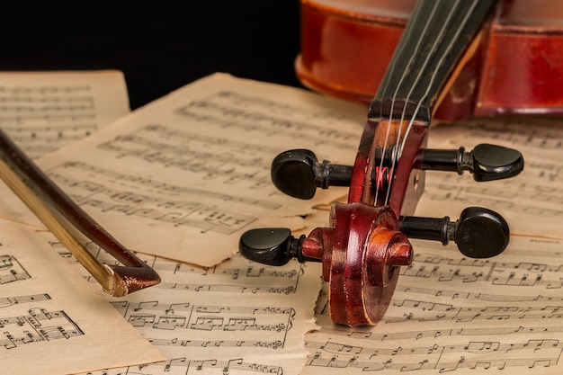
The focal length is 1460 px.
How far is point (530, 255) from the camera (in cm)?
63.3
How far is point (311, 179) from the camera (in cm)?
56.5
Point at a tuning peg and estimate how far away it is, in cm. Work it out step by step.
Pixel: (463, 231)
Edge pixels: (398, 225), (509, 236)
Size in the image = √((509 - 398)² + (236 - 225)²) = 112 px
Real size ≈ 4.1 cm
Depth = focal length · real size / size in the image = 1460 · 4.1 / 112 = 53.4 cm
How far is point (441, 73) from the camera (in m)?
0.648
